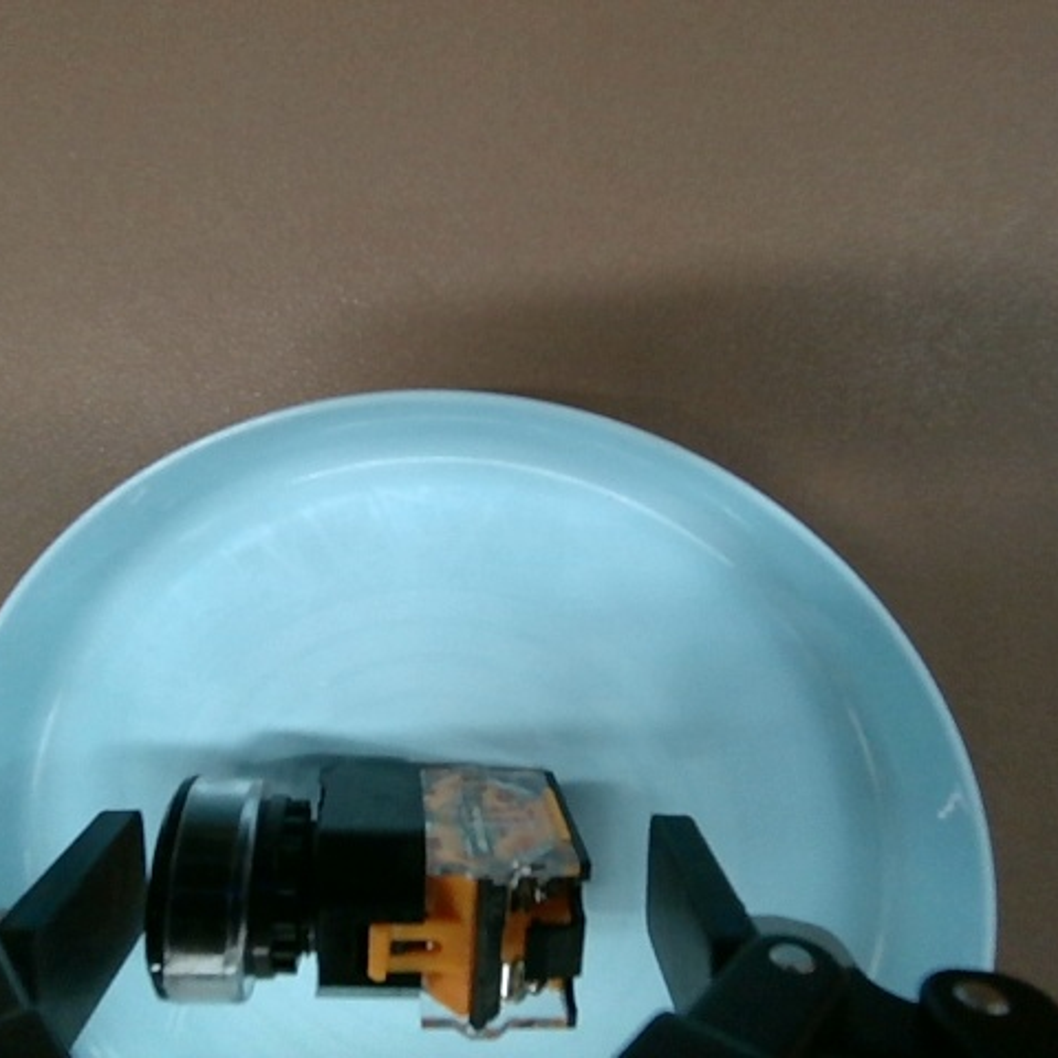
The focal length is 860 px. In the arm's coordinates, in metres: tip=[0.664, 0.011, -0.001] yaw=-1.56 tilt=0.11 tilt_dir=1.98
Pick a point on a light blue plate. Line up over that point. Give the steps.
Light blue plate: at (422, 574)
Going straight down, the gripper lands at: (396, 861)
Gap right in the image ≈ 0.008 m
Gap up in the image ≈ 0.058 m
Image right, in the arm's axes = (cos(yaw), sin(yaw)) = (cos(-1.56), sin(-1.56)) = (0.011, -1.000)
Image up, in the arm's axes = (-sin(yaw), cos(yaw)) = (1.000, 0.011)
Move = gap right × image right + gap up × image up = 0.008 × (0.011, -1.000) + 0.058 × (1.000, 0.011) = (0.058, -0.007) m
Goal = tip + move = (0.664, 0.011) + (0.058, -0.007) = (0.722, 0.004) m
Length of the move = √(0.058² + (-0.007)²) = 0.058 m
Lined up to begin with (within 0.02 m)? 0.058 ≥ 0.02, so no
